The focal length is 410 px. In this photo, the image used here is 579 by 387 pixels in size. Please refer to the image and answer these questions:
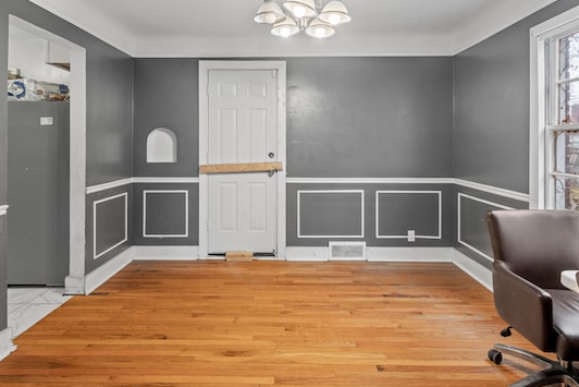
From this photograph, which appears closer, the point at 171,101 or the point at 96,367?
the point at 96,367

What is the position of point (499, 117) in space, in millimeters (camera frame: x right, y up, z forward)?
(1844, 672, 3622)

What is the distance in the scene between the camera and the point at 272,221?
4740 millimetres

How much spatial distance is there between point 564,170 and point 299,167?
256 centimetres

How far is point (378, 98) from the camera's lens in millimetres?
4622

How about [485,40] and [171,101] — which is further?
[171,101]

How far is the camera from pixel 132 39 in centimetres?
449

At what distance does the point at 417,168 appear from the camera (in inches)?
184

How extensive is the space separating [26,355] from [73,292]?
1.09m

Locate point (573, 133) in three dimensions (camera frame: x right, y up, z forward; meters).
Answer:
(1.93, 0.41, 2.81)

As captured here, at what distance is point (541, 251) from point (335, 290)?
1.79 metres

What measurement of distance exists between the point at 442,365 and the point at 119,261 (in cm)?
330

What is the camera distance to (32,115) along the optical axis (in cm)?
352

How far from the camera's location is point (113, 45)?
13.4ft

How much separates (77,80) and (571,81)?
381 centimetres

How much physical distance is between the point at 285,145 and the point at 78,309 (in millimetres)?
2610

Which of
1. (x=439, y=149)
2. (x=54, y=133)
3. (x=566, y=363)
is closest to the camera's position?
(x=566, y=363)

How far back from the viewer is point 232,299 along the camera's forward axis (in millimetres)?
3478

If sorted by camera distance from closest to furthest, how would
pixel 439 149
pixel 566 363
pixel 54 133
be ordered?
pixel 566 363
pixel 54 133
pixel 439 149

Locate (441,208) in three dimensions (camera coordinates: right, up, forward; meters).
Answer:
(1.72, -0.17, 4.67)

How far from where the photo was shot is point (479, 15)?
3851mm

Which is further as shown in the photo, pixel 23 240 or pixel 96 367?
pixel 23 240

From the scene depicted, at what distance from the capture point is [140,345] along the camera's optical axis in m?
2.65
